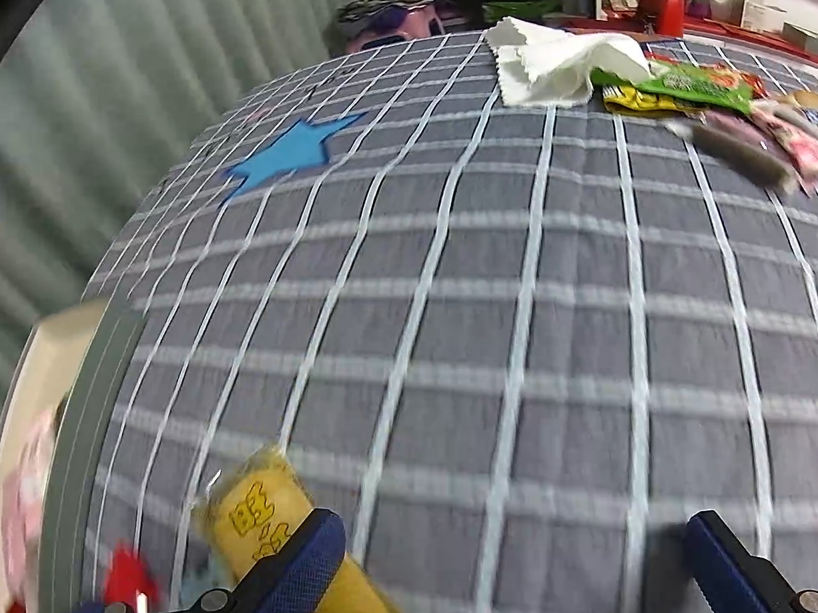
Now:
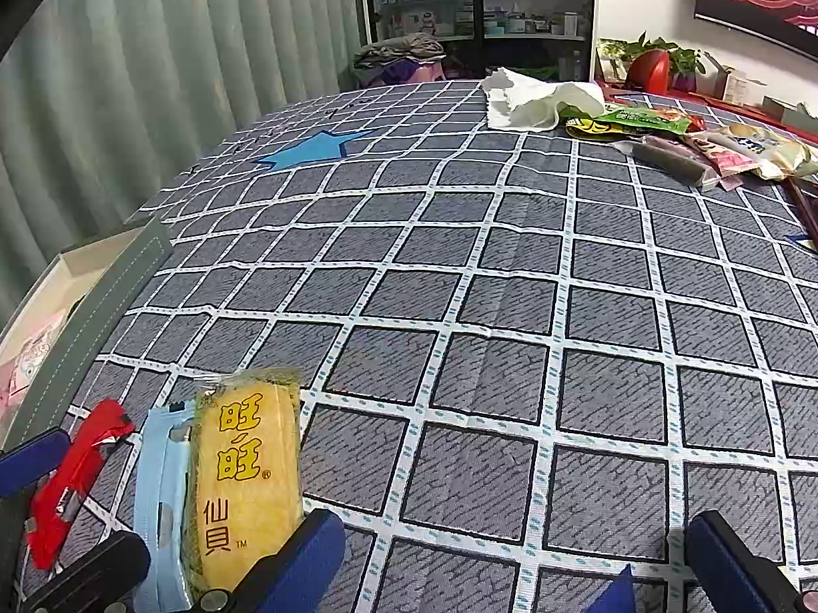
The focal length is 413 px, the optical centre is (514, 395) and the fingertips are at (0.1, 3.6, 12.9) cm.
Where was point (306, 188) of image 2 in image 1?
[284, 224]
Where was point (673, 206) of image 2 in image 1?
[756, 235]
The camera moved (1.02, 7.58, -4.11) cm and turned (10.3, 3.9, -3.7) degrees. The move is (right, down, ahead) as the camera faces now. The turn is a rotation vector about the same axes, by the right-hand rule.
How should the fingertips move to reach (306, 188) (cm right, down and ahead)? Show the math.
In image 1: (284, 224)
Lens distortion: too large to triangulate
Depth by eye ≈ 23.9 cm
Right of the camera ≈ -14.8 cm
Down from the camera ≈ -14.7 cm
Offset = (right, down, depth) − fingertips = (-14.8, -14.7, 23.9) − (0.1, 3.6, 12.9) = (-14.9, -18.3, 11.0) cm
Between the fingers? no
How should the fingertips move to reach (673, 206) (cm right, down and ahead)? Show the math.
In image 1: (756, 235)
Lens distortion: significant, but it mostly cancels in the depth
Without the rotation = (756, 235) rotated by (-10.3, -3.9, 3.7) degrees = (716, 333)
Parallax in y = 333 − 206 = 127 px
Pixels from centre = 333 − 395 = -62 px
Depth = (focal length × move down − pixels from centre × move ahead) / parallax = (413 × 7.58 − (-62) × (-4.11)) / 127 = (3130.54 − 254.82) / 127 = 2875.72 / 127 = 22.6 cm
Right of the camera ≈ 10.1 cm
Down from the camera ≈ -11.8 cm
Offset = (right, down, depth) − fingertips = (10.1, -11.8, 22.6) − (0.1, 3.6, 12.9) = (10.0, -15.4, 9.7) cm
Between the fingers? no
